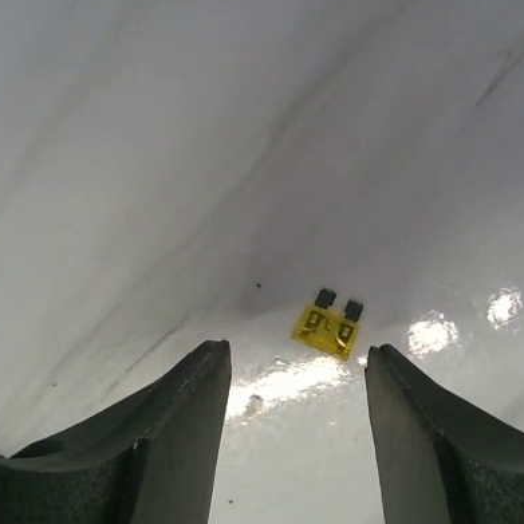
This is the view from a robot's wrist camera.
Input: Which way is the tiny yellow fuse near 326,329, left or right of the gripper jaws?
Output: Right.
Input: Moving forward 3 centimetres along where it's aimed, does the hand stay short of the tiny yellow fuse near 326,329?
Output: No.
